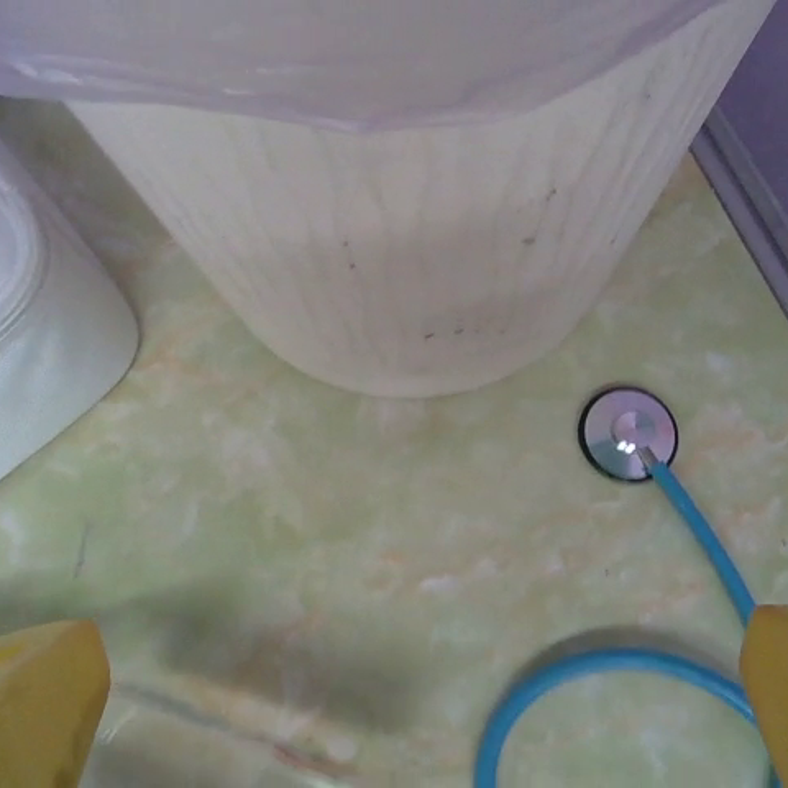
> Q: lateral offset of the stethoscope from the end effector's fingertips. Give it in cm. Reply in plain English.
Maybe 9.9 cm to the right.
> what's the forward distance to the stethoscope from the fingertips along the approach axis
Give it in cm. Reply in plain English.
Approx. 19.6 cm.
